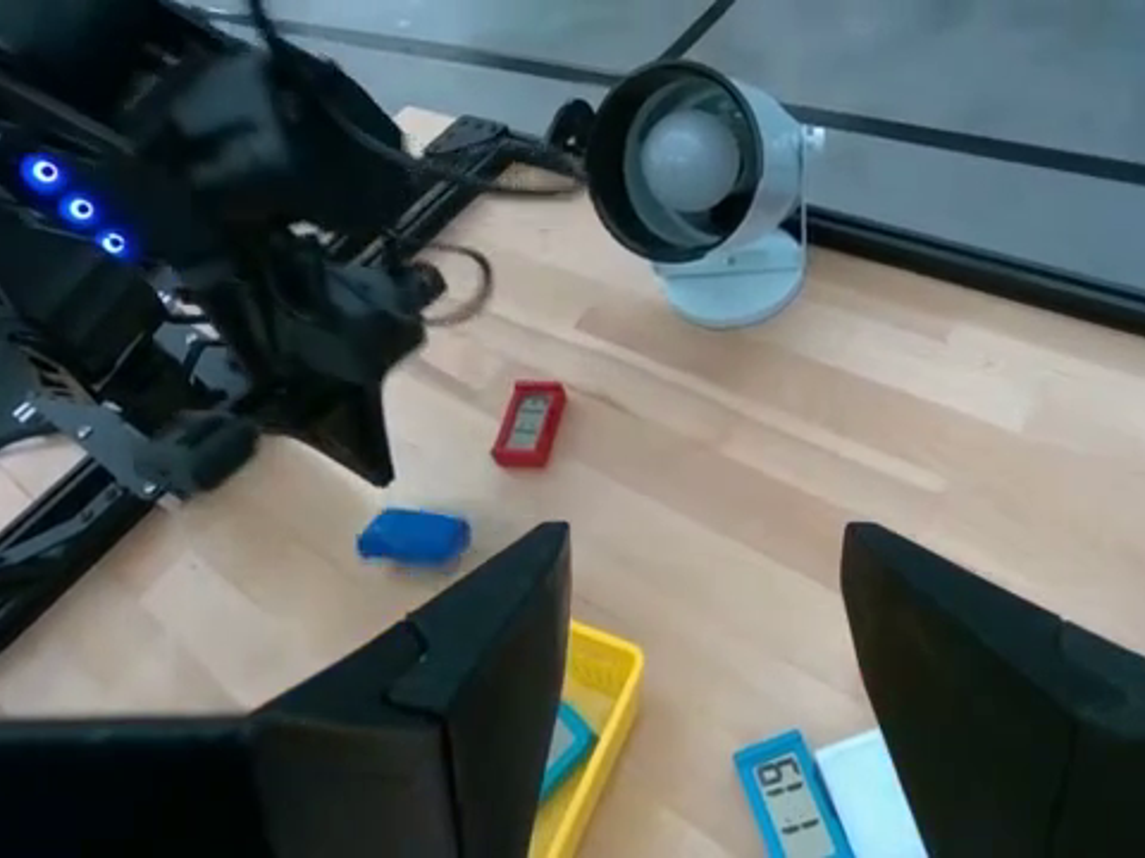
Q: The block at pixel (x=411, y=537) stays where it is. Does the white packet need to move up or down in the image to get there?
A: up
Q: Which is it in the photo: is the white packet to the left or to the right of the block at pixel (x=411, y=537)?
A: right
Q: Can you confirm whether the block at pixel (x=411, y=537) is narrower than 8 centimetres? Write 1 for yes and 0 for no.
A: 1
